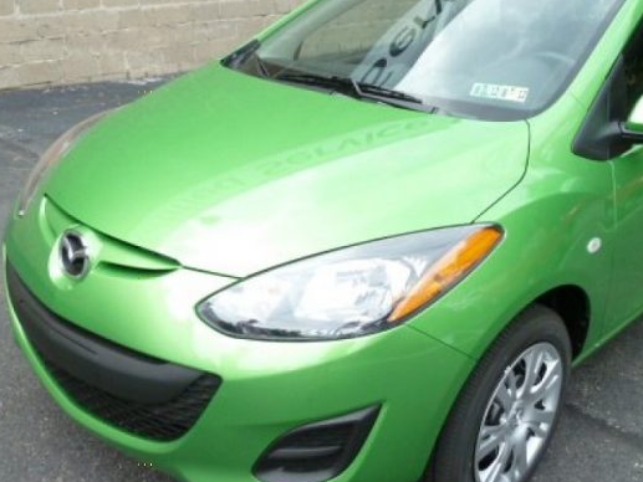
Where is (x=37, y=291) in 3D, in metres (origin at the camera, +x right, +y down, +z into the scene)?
(-0.76, 0.13, 2.18)

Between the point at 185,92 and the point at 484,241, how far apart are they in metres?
1.40

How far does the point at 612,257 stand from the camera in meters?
2.44

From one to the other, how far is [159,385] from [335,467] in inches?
18.2

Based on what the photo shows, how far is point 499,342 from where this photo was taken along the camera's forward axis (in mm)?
2056

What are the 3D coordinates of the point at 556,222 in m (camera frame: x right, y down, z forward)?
(0.66, -0.05, 2.16)

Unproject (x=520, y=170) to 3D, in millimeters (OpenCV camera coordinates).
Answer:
(563, -198, 2166)

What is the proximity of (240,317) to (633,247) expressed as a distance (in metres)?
1.43

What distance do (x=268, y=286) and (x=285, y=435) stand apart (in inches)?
13.9

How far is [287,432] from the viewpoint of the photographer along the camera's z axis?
1858 mm

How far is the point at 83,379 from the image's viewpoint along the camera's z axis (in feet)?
6.74

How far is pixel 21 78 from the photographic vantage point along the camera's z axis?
23.5 feet

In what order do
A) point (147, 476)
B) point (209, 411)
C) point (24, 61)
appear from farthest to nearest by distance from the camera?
point (24, 61), point (147, 476), point (209, 411)

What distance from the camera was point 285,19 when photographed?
135 inches

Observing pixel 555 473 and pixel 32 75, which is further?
pixel 32 75

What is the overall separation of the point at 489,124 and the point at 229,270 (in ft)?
3.12

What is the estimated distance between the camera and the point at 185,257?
193 centimetres

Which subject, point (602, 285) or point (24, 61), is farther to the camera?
point (24, 61)

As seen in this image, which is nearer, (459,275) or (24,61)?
(459,275)

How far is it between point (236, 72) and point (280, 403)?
1600mm

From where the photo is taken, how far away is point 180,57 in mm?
8272

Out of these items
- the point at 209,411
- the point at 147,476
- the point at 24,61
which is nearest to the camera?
the point at 209,411

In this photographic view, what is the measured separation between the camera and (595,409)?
110 inches
